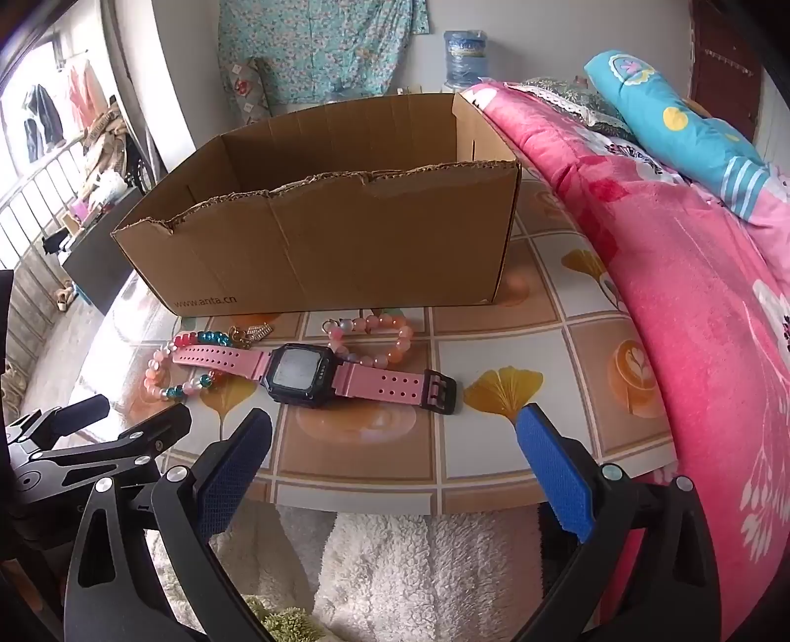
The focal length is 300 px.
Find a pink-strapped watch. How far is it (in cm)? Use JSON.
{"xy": [297, 373], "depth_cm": 18.5}
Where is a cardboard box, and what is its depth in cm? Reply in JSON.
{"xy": [385, 201], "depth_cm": 15.4}
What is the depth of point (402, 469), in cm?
15.8
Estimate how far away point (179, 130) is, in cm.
111.9
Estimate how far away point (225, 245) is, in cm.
18.4
